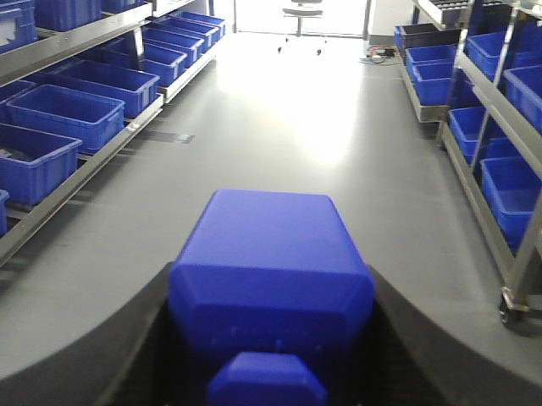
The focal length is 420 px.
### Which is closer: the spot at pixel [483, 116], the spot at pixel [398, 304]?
The spot at pixel [398, 304].

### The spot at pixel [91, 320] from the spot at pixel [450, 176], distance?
Estimated: 1.83m.

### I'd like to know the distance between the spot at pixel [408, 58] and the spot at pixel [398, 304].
That's roughly 3.35m.

